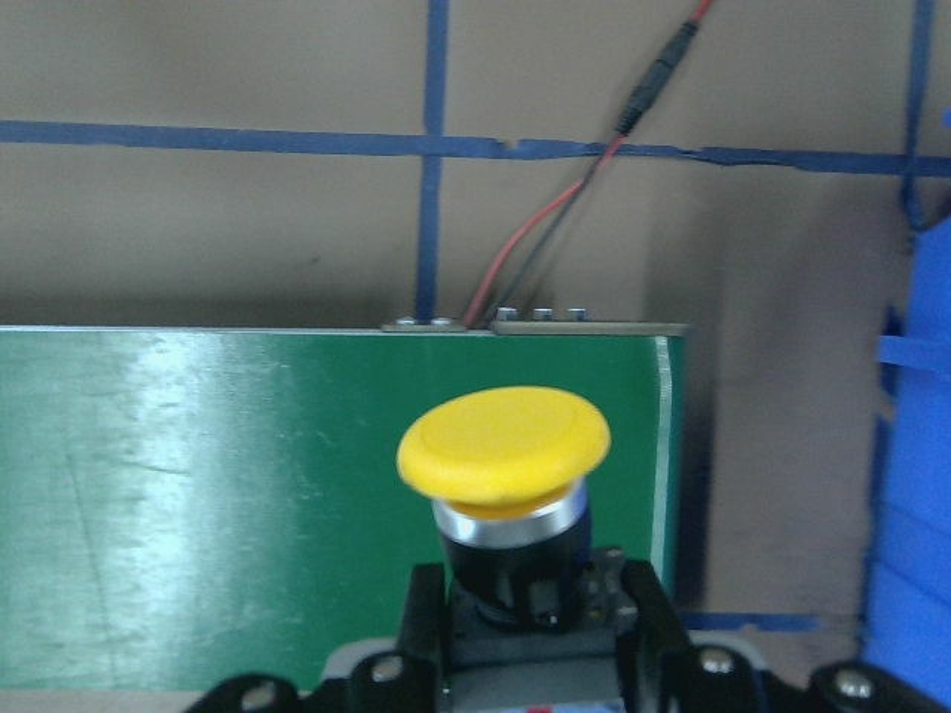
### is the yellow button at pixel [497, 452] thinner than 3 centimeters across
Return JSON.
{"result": false}

